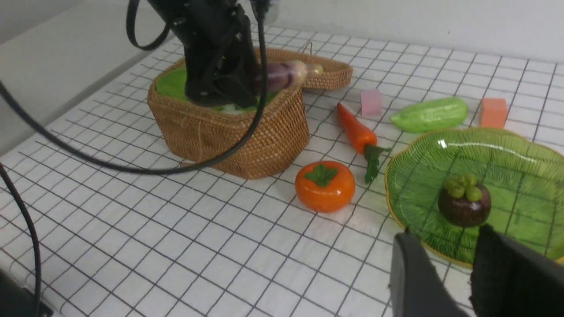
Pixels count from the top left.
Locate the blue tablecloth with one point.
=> Can't see any blue tablecloth.
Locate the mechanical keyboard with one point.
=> Not in view.
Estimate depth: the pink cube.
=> 0.743 meters.
